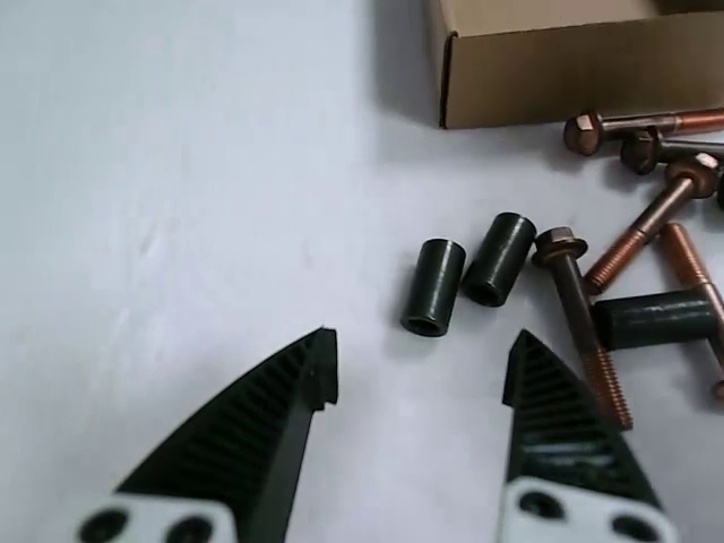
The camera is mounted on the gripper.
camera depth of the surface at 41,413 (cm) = 18.3
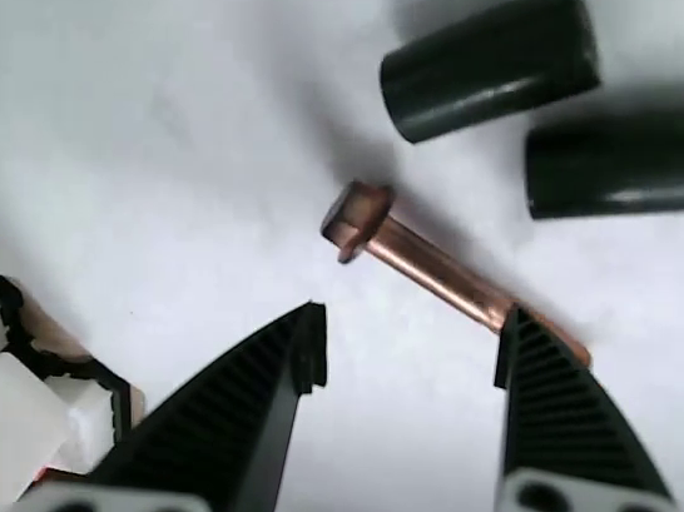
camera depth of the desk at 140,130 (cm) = 14.9
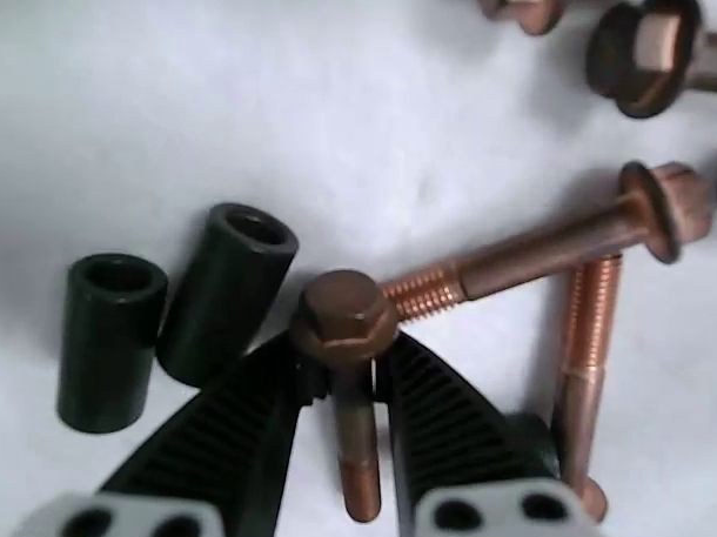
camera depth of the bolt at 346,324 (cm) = 10.1
